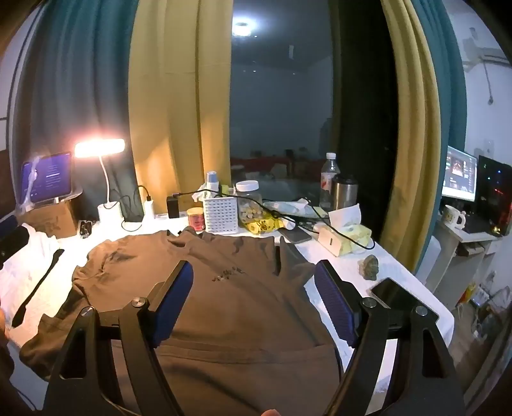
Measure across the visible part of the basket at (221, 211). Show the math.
Actual size ≈ 9.4 cm
Edge pixels: (204, 217), (237, 214)
Apparent size = sqrt((237 - 204)^2 + (217 - 214)^2) = 33 px
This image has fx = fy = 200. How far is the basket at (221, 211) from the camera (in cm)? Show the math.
Depth = focal length * actual size / apparent size = 200 * 9.4 / 33 = 57.0 cm
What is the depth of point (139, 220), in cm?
62.3
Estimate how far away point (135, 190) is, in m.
0.59
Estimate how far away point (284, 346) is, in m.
0.23
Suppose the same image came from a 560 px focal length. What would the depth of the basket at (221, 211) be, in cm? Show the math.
Depth = focal length * actual size / apparent size = 560 * 9.4 / 33 = 159.5 cm
